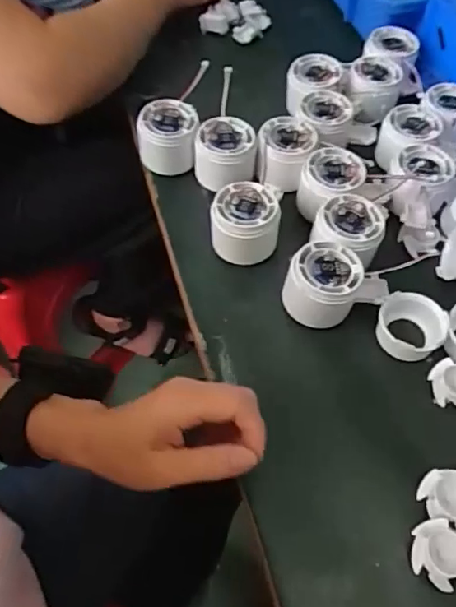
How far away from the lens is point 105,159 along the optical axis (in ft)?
2.563

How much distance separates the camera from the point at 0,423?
1.254 ft

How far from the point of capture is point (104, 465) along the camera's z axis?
35.9 centimetres

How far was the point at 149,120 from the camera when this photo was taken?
1.671 ft

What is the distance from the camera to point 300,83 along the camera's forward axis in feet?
1.834

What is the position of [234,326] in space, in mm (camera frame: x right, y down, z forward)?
(7, 21, 502)

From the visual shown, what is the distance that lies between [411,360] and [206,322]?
18.6 cm

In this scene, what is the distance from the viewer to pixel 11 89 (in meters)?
0.523

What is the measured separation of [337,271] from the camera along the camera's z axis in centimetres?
43.7

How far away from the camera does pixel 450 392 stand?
0.423 metres

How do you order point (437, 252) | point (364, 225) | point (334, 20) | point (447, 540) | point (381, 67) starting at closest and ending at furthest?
point (447, 540)
point (364, 225)
point (437, 252)
point (381, 67)
point (334, 20)

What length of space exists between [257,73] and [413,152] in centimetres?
26.9

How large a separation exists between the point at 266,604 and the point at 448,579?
2.267 ft

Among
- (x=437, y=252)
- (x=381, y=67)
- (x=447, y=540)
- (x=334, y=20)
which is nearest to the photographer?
(x=447, y=540)

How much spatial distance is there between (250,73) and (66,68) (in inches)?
10.25

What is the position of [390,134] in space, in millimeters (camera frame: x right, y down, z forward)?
(160, -166, 528)

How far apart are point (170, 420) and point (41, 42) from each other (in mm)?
378

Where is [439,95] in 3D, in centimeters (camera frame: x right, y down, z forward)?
(21.7, -21.4, 55.2)

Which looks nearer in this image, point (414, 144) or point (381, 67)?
point (414, 144)

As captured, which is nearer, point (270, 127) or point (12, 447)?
point (12, 447)

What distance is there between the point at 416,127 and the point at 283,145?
13.4 cm

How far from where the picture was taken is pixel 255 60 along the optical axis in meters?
0.686
